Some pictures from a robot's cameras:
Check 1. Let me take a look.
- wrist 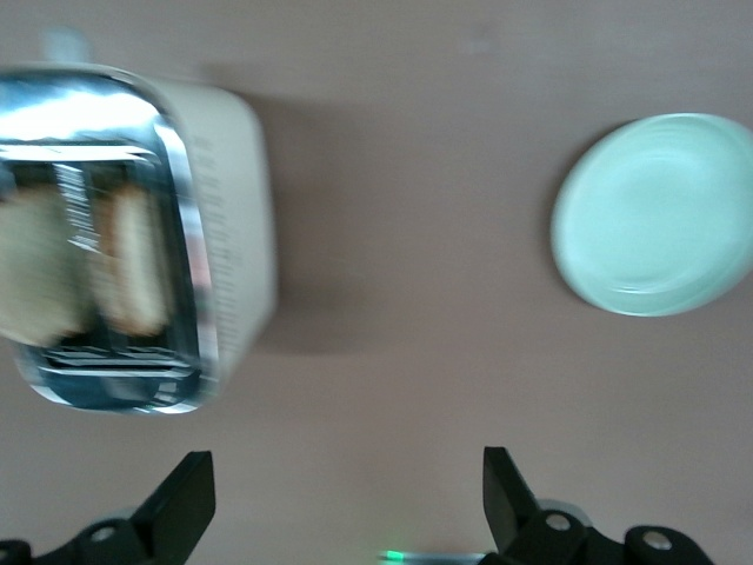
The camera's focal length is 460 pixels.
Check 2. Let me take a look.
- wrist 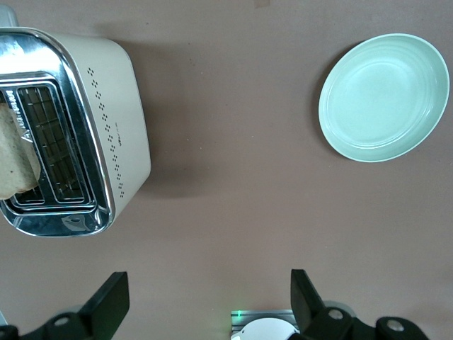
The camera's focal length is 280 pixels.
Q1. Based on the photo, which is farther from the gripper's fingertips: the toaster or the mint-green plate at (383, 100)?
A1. mint-green plate

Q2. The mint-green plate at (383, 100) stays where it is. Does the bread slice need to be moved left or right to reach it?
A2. right

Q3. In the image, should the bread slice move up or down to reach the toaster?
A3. up

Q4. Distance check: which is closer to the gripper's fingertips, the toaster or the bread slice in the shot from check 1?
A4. toaster

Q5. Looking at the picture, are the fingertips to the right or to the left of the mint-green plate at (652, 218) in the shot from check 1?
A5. left

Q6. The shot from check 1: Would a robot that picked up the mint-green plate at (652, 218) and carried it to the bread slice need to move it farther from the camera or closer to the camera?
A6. closer

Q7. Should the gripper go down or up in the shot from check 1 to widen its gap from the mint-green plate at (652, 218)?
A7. down

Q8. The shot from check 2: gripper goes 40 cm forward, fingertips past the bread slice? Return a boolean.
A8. True

